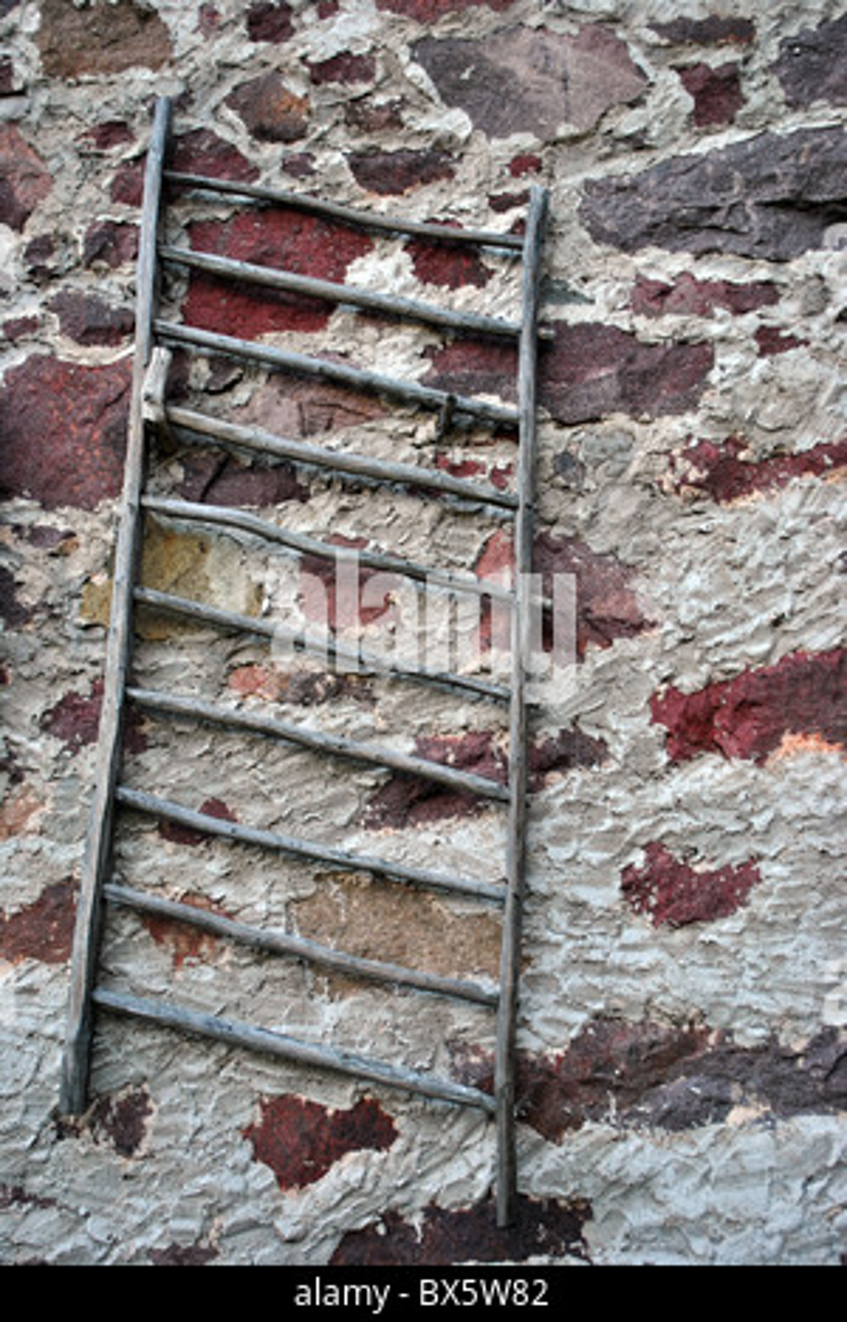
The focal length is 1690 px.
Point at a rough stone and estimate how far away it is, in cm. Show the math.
Position in the image: (470, 1235)
Edge pixels: (337, 1249), (585, 1227)
Size in the image = √((585 - 337)² + (1249 - 1227)²) = 249 px
Actual size ≈ 39.4 cm
Distance = focal length · actual size / size in the image = 1690 · 39.4 / 249 = 267.4 cm
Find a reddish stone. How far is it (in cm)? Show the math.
Position in the image: (585, 374)
Edge pixels: (433, 368), (707, 377)
Size in the image = √((707 - 433)² + (377 - 368)²) = 274 px
Actual size ≈ 48.2 cm
Distance = focal length · actual size / size in the image = 1690 · 48.2 / 274 = 297.3 cm
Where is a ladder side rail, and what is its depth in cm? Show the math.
Position in the image: (520, 696)
Edge pixels: (503, 1221), (537, 187)
Size in the image = √((537 - 503)² + (1221 - 187)²) = 1035 px
Actual size ≈ 178.7 cm
Distance = focal length · actual size / size in the image = 1690 · 178.7 / 1035 = 291.8 cm
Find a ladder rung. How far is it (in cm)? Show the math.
Position in the image: (292, 1049)
Edge pixels: (94, 995), (495, 1105)
Size in the image = √((495 - 94)² + (1105 - 995)²) = 416 px
Actual size ≈ 66.4 cm
Distance = focal length · actual size / size in the image = 1690 · 66.4 / 416 = 269.8 cm
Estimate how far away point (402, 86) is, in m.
3.06
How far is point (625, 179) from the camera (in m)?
3.02
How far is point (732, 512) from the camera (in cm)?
289.1
